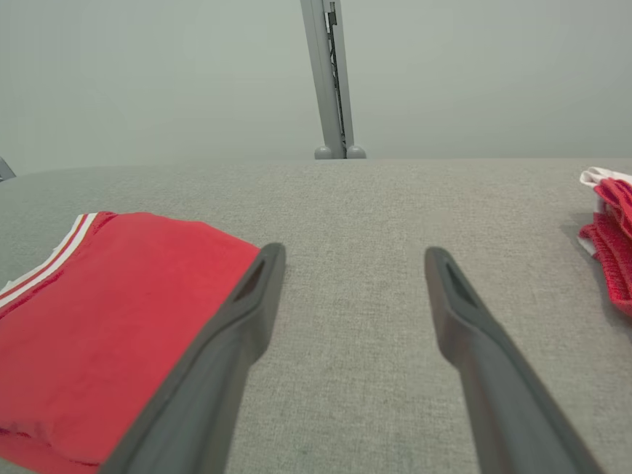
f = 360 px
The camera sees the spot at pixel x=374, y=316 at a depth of 23.7 cm.
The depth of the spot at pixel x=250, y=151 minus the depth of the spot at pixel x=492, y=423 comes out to 76.1 cm.
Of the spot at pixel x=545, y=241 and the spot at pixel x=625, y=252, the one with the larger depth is the spot at pixel x=545, y=241.
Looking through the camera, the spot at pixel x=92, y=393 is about 20.8 cm away.
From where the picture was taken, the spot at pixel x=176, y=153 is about 88.4 cm away.
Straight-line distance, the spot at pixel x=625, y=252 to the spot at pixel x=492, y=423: 22.3 cm.
